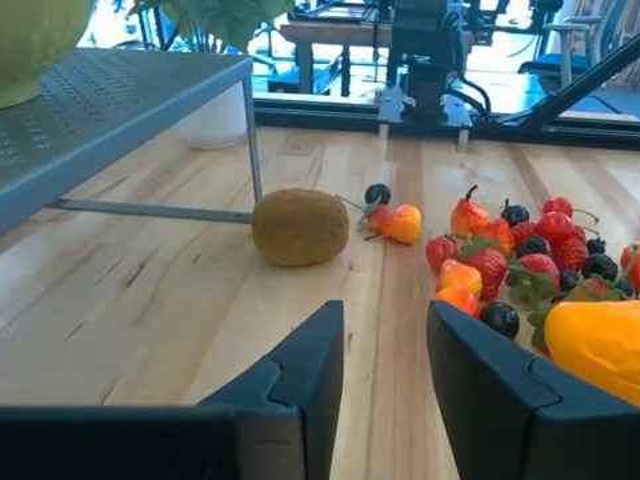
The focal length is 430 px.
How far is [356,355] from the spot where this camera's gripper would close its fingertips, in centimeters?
15.0

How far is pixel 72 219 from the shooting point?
1.289 ft

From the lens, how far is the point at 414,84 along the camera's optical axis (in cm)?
56.5

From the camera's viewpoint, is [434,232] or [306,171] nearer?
[434,232]

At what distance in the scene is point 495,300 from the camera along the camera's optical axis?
11.35 inches

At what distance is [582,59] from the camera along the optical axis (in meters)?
2.566

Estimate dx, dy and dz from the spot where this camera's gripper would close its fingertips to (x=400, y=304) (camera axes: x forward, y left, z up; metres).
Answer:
(0.179, -0.036, -0.024)

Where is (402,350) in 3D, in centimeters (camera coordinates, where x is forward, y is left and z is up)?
(25.3, -4.9, -6.5)

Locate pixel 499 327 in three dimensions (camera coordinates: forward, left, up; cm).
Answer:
(24.6, -10.6, -5.1)

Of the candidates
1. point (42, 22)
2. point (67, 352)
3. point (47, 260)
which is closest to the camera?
point (42, 22)

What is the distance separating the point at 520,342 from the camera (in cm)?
25.4

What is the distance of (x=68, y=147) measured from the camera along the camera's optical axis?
161 millimetres

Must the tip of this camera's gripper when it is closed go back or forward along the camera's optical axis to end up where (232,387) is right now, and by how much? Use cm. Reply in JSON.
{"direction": "back", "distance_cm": 4.4}

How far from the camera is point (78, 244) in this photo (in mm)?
359

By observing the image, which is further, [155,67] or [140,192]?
[140,192]

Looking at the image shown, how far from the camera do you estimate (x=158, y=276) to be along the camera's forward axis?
32.0 cm

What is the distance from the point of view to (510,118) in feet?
1.880

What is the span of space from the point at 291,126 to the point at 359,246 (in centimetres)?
31.8

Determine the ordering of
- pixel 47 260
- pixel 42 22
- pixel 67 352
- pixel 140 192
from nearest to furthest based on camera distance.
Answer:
pixel 42 22 < pixel 67 352 < pixel 47 260 < pixel 140 192

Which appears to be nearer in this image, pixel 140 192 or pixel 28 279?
pixel 28 279

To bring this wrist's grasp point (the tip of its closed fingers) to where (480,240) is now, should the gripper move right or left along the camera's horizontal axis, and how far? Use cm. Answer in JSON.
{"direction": "right", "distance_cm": 9.7}

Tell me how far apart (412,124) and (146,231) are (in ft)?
1.187

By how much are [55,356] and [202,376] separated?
88 millimetres

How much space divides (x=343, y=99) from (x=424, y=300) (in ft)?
1.480

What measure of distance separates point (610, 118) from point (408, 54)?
1.007ft

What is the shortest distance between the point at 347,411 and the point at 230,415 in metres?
0.199

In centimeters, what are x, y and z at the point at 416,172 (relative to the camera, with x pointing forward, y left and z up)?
(47.6, -10.8, 7.5)
